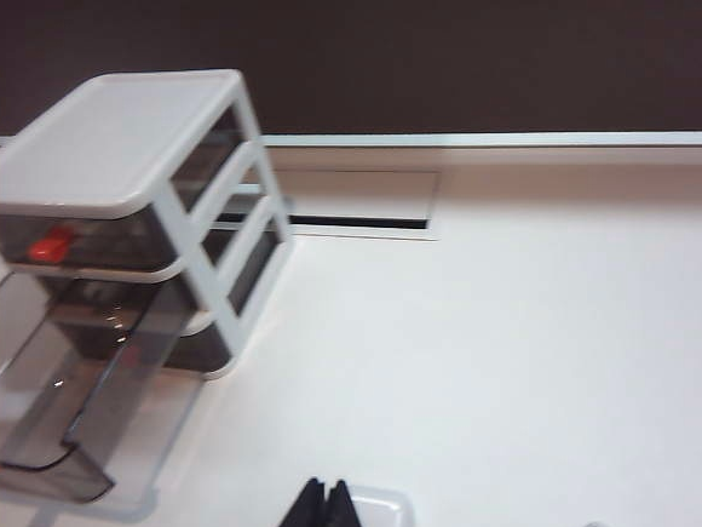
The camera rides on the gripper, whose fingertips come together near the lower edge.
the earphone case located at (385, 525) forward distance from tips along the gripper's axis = 13cm
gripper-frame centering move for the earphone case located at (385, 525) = right: 1cm and down: 19cm
